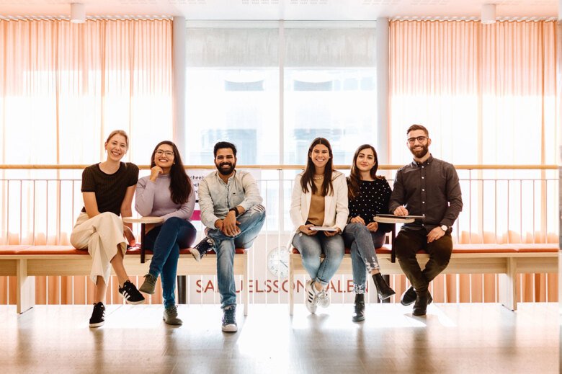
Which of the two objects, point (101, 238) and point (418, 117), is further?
point (418, 117)

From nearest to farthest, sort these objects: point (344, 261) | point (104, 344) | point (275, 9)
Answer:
point (104, 344) → point (344, 261) → point (275, 9)

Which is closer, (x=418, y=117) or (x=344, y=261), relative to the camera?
(x=344, y=261)

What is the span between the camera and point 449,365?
2621mm

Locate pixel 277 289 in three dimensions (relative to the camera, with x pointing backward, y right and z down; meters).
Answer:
(-6.33, -0.05, 1.27)

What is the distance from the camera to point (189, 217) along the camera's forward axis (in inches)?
146

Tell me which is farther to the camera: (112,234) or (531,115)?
(531,115)

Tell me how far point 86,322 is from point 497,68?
5.42m

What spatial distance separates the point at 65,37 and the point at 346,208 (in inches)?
175

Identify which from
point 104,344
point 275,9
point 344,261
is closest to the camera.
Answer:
point 104,344

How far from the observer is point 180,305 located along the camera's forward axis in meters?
4.00

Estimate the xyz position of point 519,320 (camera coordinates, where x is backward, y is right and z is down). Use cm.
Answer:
(-354, 166, 93)

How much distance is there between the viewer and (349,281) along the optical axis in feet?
20.7

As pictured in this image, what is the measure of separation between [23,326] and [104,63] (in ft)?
12.3

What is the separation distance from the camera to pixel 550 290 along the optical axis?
19.5 feet

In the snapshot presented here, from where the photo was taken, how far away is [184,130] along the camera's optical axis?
623cm

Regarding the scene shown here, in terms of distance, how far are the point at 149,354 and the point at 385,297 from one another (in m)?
1.51

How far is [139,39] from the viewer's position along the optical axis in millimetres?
6219

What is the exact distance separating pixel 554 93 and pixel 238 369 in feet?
18.1

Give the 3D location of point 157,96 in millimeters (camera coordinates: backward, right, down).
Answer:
(-6234, -1513, -1102)

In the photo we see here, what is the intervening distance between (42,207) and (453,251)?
480cm

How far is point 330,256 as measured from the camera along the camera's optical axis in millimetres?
3512

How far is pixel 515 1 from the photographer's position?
5730mm
